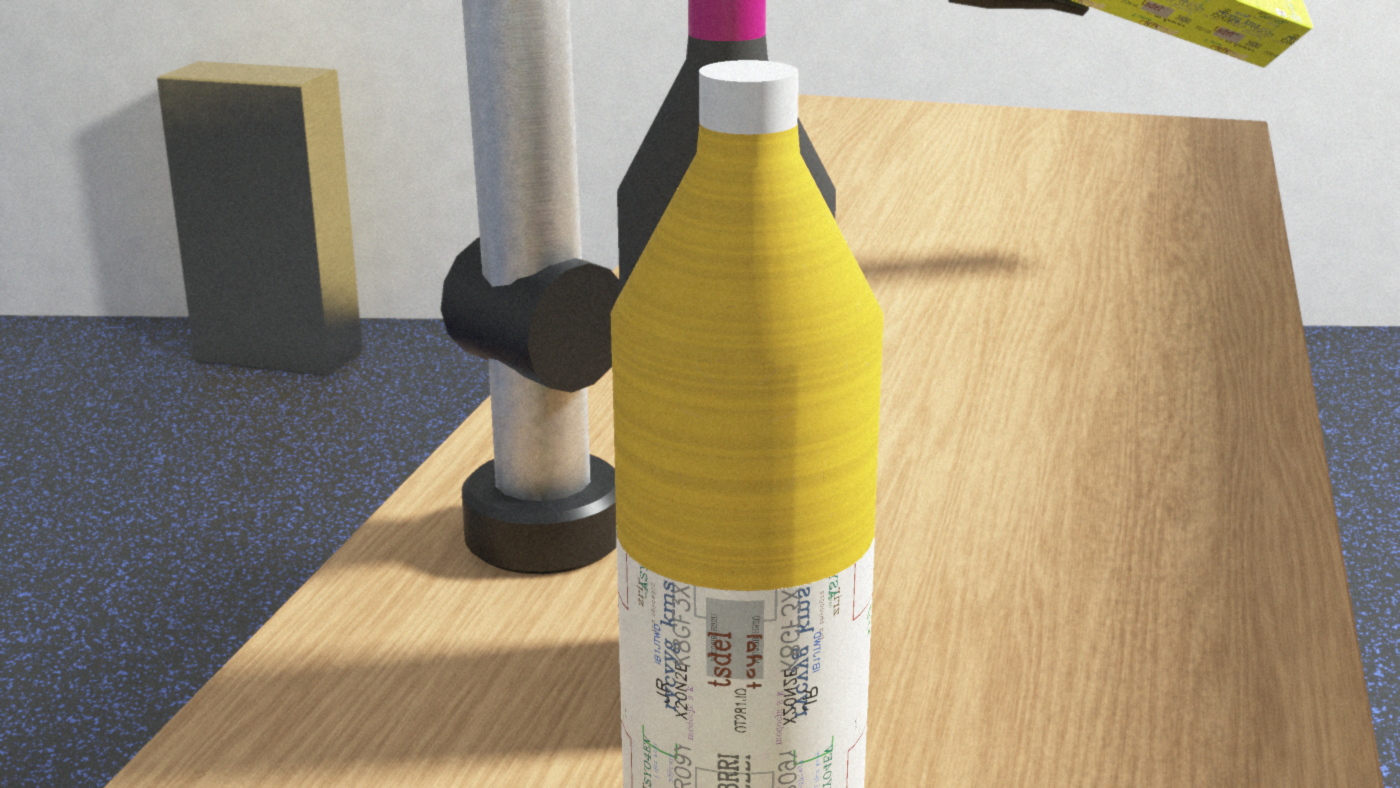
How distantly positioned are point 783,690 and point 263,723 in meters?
0.292

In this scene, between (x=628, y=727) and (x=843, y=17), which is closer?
(x=628, y=727)

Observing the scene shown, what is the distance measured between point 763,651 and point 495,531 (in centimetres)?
33.2

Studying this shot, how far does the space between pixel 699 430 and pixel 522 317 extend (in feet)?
0.987

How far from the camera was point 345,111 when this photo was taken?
3651 millimetres

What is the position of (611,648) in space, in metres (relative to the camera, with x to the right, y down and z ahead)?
(-0.042, 0.120, 0.782)

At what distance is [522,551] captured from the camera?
839 mm

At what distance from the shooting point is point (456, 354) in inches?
142.93

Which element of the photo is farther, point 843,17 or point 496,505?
point 843,17

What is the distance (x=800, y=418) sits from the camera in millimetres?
503

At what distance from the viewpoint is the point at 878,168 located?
1557 mm

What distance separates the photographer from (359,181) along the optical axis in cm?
371.3

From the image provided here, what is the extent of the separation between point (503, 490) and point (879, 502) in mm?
213

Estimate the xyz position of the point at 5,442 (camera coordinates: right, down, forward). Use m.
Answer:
(-1.351, 0.094, 3.216)

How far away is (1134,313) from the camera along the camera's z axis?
3.924 feet

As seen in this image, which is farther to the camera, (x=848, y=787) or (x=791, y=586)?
(x=848, y=787)

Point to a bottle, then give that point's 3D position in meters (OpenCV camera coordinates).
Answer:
(745, 465), at (0.014, 0.022, 0.506)

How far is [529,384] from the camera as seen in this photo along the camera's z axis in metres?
0.822
